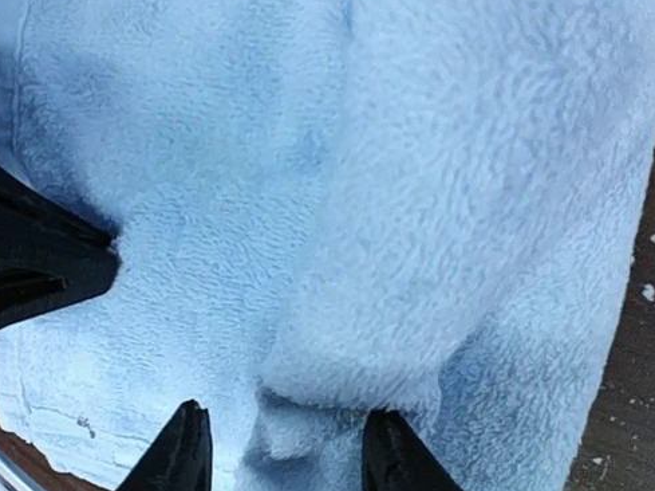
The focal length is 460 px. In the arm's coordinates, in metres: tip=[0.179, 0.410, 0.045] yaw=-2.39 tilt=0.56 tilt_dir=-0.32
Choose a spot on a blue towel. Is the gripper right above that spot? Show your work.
Blue towel: pixel (366, 180)
Where the gripper would land: (290, 414)
Offset right in the picture ≈ 0.019 m
Offset up in the picture ≈ 0.053 m
Picture right, in the arm's axes = (cos(yaw), sin(yaw)) = (cos(-2.39), sin(-2.39)) = (-0.731, -0.683)
Picture up, in the arm's axes = (-sin(yaw), cos(yaw)) = (0.683, -0.731)
Move = offset right × picture right + offset up × picture up = 0.019 × (-0.731, -0.683) + 0.053 × (0.683, -0.731) = (0.022, -0.052) m
Goal = tip + move = (0.179, 0.410) + (0.022, -0.052) = (0.201, 0.358) m
Distance to move = √(0.022² + (-0.052)²) = 0.056 m
Lined up (within 0.02 m)? 0.056 ≥ 0.02, so no
